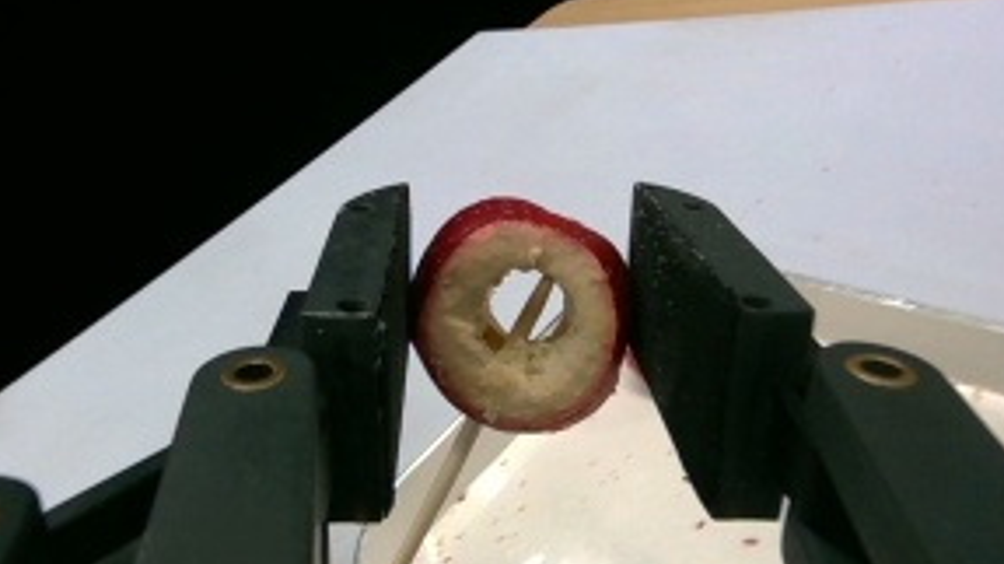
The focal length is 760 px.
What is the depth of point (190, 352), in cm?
40.1
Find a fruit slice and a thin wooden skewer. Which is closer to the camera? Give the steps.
Fruit slice: pixel (526, 383), depth ≈ 8.2 cm
Thin wooden skewer: pixel (411, 541), depth ≈ 22.7 cm
Compare the depths: 8.2 < 22.7
Answer: fruit slice
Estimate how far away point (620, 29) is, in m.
0.503
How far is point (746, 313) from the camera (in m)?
0.070
